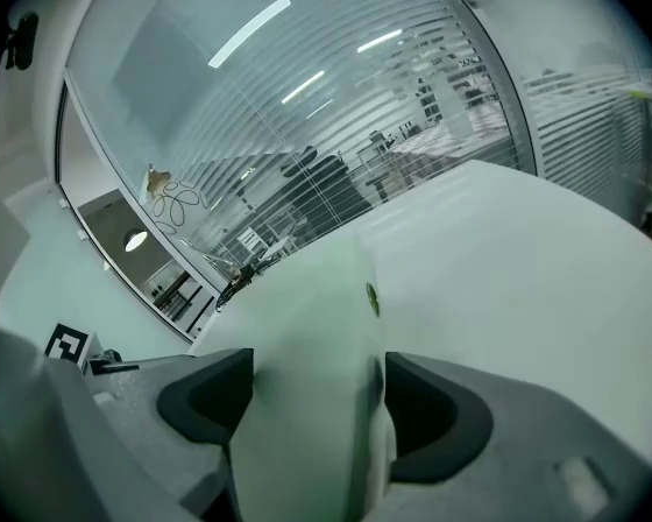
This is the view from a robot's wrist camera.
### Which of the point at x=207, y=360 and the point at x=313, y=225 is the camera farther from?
the point at x=313, y=225

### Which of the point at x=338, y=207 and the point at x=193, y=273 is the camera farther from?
the point at x=193, y=273

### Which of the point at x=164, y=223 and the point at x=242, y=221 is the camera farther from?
the point at x=242, y=221

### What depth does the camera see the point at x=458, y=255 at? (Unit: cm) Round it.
16cm

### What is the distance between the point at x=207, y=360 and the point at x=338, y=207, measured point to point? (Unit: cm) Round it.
39cm

